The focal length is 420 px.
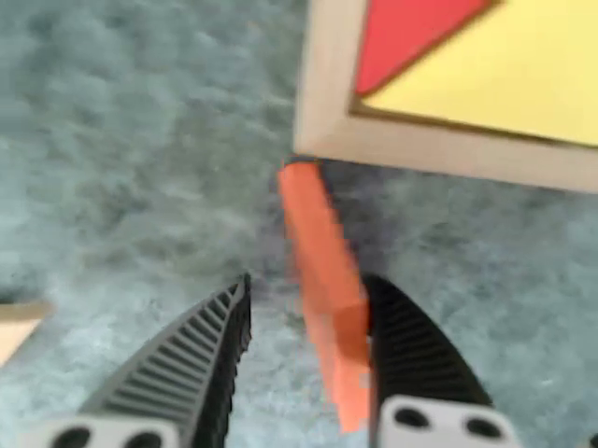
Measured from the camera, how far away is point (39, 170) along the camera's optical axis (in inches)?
3.64

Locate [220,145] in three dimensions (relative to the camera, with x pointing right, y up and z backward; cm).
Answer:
(-1.5, 1.6, -9.3)

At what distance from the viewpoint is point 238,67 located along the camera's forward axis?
0.086 meters

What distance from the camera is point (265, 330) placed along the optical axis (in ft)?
0.395

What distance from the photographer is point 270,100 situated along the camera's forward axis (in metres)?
0.090

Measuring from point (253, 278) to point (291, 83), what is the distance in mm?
50

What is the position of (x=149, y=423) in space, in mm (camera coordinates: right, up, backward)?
(-23, -34, -70)

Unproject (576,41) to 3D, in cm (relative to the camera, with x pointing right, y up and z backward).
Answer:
(5.4, 3.4, -8.0)

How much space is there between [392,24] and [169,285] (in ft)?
0.259

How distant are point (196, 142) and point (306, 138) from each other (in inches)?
0.95

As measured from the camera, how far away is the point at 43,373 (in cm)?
11.9

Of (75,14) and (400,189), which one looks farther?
(400,189)

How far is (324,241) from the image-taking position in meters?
0.091

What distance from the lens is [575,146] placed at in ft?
0.310

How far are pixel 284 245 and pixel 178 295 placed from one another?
0.102 feet

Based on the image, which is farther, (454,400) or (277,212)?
(277,212)

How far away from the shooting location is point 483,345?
0.132m

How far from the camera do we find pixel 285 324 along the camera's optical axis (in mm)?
120

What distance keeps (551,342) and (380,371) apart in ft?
0.275

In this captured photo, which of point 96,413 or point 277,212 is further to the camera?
point 277,212
